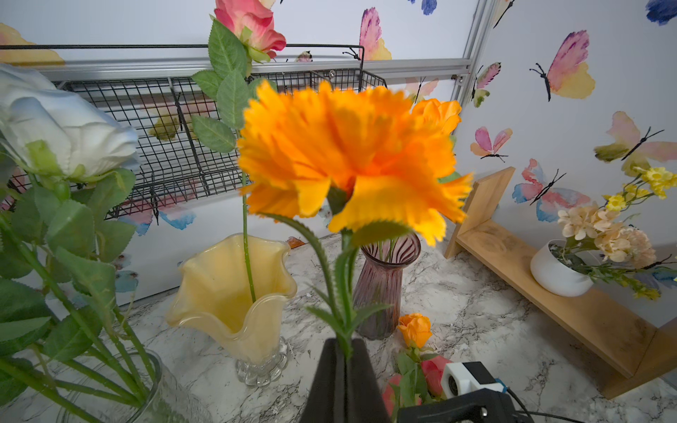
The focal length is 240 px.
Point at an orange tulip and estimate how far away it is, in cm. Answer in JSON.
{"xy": [414, 323], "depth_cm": 44.2}
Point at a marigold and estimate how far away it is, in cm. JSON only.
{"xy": [346, 140], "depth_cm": 6.5}
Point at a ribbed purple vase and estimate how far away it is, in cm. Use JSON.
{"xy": [379, 282], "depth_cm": 37.8}
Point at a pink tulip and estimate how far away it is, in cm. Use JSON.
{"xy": [431, 366], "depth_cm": 39.9}
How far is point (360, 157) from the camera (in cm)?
6.7
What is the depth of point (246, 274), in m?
0.355
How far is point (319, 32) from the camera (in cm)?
43.9
